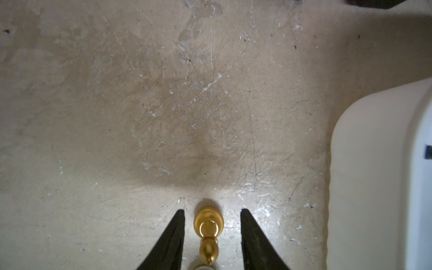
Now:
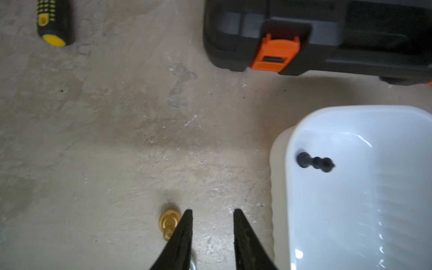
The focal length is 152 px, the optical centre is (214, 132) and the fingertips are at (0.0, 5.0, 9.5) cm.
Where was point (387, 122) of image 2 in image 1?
out of view
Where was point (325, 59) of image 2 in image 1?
out of view
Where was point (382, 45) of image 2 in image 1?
out of view
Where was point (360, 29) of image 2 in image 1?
out of view
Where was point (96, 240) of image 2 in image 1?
[84, 249]
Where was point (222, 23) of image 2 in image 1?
out of view
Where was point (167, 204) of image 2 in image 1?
[180, 204]
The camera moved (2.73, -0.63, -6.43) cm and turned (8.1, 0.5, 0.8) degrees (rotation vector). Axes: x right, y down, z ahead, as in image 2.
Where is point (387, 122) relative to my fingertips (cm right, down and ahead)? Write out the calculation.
In image 1: out of view, so can't triangulate
Estimated depth ~ 16.3 cm
Right of the camera ~ 18.7 cm
Down from the camera ~ -1.0 cm
Offset = (right, down, depth) - fingertips = (18.7, -1.0, 16.3) - (0.0, 5.0, 9.5) = (18.7, -6.0, 6.8) cm
Is that point where the fingertips would close? no
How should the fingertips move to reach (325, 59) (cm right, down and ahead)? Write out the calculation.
In image 1: out of view, so can't triangulate
Estimated depth ~ 15.5 cm
Right of the camera ~ 11.4 cm
Down from the camera ~ -7.0 cm
Offset = (right, down, depth) - fingertips = (11.4, -7.0, 15.5) - (0.0, 5.0, 9.5) = (11.4, -12.0, 6.0) cm
Is that point where the fingertips would close? no
